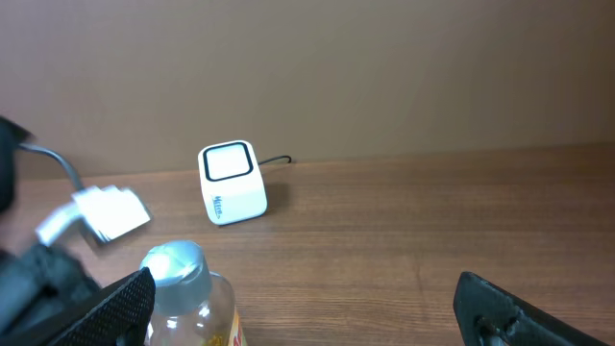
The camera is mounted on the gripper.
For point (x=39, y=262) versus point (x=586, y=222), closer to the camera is point (x=39, y=262).
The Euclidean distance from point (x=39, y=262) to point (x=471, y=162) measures 59.4 cm.
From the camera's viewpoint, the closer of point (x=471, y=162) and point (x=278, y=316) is point (x=278, y=316).
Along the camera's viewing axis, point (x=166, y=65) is 58.5 cm out.
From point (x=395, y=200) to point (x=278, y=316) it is 25.4 cm.
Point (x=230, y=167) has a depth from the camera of 48.0 cm.
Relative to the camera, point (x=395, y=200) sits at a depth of 47.5 cm.
